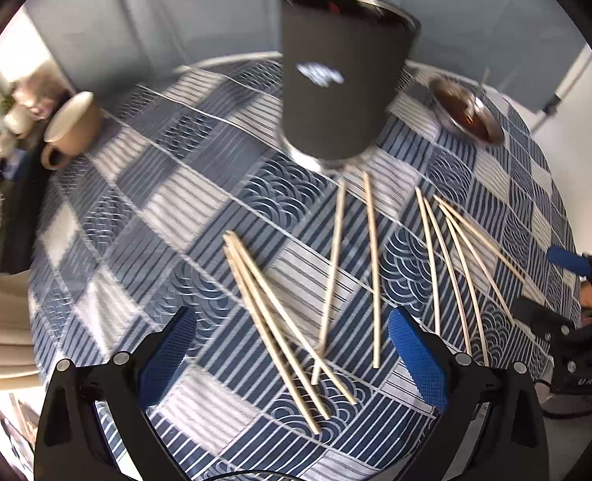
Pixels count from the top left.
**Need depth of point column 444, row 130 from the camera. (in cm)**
About 27.0 centimetres from the camera.

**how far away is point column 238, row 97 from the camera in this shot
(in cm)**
Roughly 27.2 centimetres.

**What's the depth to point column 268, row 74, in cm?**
29.0 centimetres from the camera.

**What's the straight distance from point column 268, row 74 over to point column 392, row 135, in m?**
Just about 0.199 metres.

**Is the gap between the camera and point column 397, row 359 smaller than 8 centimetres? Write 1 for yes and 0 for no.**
0

